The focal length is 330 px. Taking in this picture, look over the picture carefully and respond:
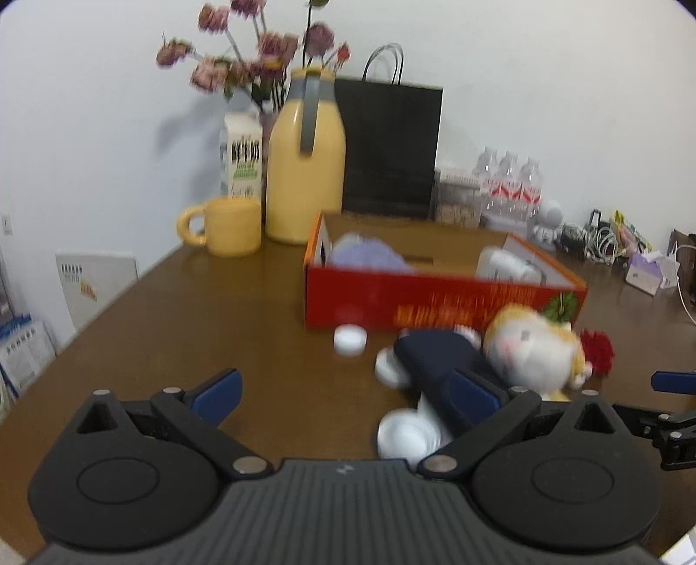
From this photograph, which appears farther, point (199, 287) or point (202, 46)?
point (202, 46)

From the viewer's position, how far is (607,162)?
2.249ft

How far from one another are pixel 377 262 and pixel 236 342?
192 millimetres

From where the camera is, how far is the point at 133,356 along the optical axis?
9.89 inches

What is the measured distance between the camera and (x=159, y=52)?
445 mm

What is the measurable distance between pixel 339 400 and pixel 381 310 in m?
0.103

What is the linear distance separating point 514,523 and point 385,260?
377mm

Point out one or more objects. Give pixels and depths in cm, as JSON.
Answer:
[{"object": "yellow jug", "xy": [305, 165], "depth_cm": 50.0}, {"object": "yellow mug", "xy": [226, 226], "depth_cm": 46.7}, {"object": "black paper bag", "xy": [387, 148], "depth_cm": 62.4}, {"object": "white container", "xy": [507, 263], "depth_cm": 37.3}, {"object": "purple cloth", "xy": [366, 257], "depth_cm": 38.3}, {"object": "milk carton", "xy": [242, 152], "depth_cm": 57.0}]

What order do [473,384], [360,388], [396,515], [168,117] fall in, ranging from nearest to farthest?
[396,515], [473,384], [360,388], [168,117]

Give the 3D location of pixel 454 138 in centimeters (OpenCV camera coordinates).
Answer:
(26.7, -37.4, 70.5)

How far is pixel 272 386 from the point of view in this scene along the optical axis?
246 millimetres

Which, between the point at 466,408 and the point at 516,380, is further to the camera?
the point at 516,380

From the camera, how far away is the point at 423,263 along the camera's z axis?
524mm

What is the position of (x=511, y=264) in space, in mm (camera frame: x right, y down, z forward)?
(207, -33, 368)

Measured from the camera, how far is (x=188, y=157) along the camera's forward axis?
732mm

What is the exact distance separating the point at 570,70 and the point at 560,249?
531 mm

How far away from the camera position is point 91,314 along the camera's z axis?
3.088ft

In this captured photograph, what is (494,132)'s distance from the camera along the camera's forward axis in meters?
0.690
